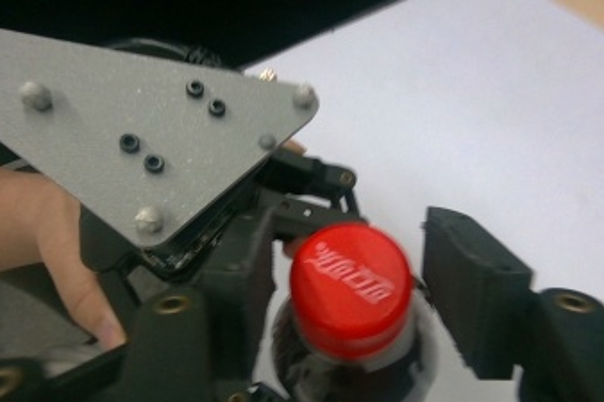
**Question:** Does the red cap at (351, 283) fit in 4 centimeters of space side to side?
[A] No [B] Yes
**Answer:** [B] Yes

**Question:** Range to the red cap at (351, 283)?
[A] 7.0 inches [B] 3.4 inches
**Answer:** [B] 3.4 inches

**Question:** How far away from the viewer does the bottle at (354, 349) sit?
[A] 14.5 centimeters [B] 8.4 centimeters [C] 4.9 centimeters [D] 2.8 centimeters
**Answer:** [B] 8.4 centimeters

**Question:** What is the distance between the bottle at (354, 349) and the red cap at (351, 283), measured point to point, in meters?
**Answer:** 0.014 meters.

